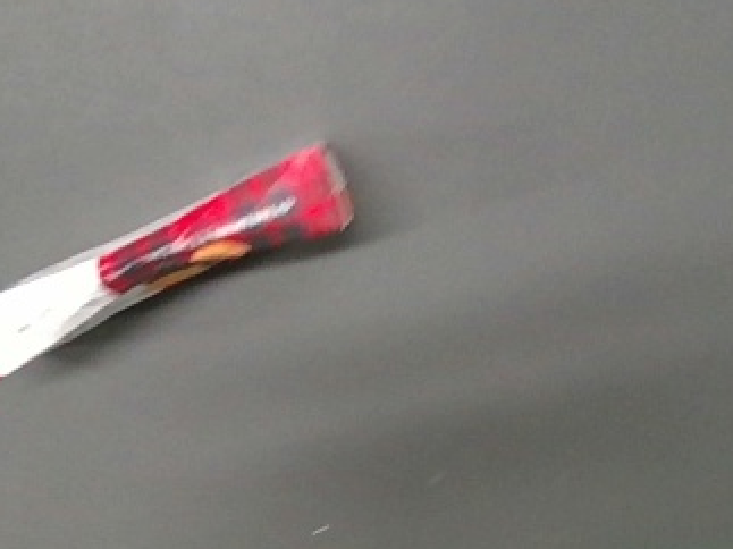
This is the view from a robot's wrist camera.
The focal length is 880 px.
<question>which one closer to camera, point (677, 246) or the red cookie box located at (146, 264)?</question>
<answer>The red cookie box located at (146, 264).</answer>
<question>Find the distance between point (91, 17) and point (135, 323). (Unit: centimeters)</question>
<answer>18.0 centimeters.</answer>
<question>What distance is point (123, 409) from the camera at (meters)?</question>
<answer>0.549 meters.</answer>
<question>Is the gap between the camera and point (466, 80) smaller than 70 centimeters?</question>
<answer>Yes.</answer>
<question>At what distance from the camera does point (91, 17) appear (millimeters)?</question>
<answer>505 millimeters.</answer>
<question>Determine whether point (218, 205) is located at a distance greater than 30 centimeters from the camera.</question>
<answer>Yes.</answer>
